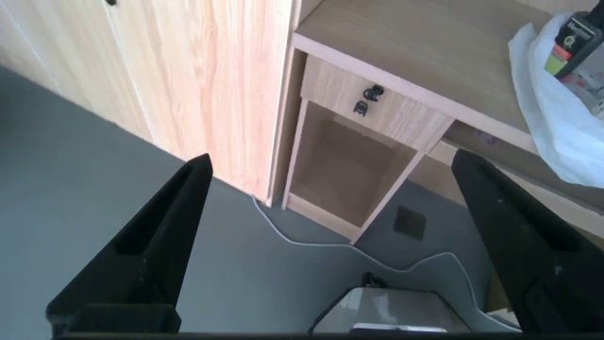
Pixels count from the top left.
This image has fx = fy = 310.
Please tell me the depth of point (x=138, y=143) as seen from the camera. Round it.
The camera is 116 cm from point (x=138, y=143).

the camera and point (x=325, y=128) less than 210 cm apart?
yes

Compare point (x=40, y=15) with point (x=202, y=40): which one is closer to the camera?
Closer: point (x=202, y=40)

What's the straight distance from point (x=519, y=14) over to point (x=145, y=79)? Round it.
It's about 91 cm.

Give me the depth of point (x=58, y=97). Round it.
122 cm.

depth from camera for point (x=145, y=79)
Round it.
The depth is 79 cm.

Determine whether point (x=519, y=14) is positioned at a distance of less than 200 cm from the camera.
yes

